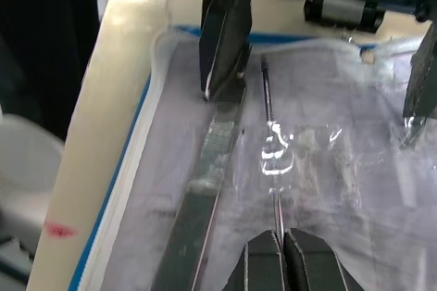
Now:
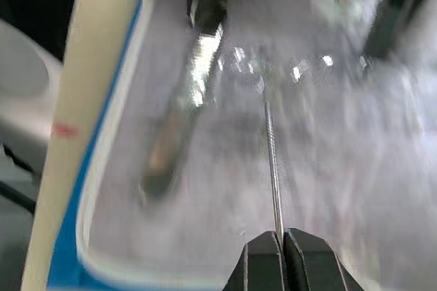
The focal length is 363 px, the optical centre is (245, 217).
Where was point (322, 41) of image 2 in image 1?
[357, 104]
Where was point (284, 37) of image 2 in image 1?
[313, 104]
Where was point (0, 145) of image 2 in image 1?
[16, 240]
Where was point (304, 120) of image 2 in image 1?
[350, 195]
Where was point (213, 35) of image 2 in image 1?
[231, 109]
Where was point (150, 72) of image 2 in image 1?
[160, 154]
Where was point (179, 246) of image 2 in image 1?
out of view
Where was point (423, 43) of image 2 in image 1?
out of view
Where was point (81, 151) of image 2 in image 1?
[76, 255]
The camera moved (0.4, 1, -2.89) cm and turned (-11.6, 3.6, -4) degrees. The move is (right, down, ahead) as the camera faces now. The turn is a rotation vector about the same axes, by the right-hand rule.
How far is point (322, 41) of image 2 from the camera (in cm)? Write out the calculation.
In image 1: (357, 104)
Lens distortion: small
Without the rotation = (357, 104) rotated by (11.6, -3.6, 4) degrees = (352, 28)
Shift in x = 352 - 322 = 30 px
Pixels from centre = 352 - 245 = 107 px
Depth = (focal length * move right - pixels from centre * move ahead) / shift = (363 * 0.4 - 107 * (-2.89)) / 30 = (145.2 - (-309.23)) / 30 = 454.43 / 30 = 15.1 cm
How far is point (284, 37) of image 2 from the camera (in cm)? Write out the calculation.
In image 1: (313, 104)
Lens distortion: small
Without the rotation = (313, 104) rotated by (11.6, -3.6, 4) degrees = (305, 23)
Shift in x = 305 - 284 = 21 px
Pixels from centre = 305 - 245 = 60 px
Depth = (focal length * move right - pixels from centre * move ahead) / shift = (363 * 0.4 - 60 * (-2.89)) / 21 = (145.2 - (-173.4)) / 21 = 318.6 / 21 = 15.2 cm
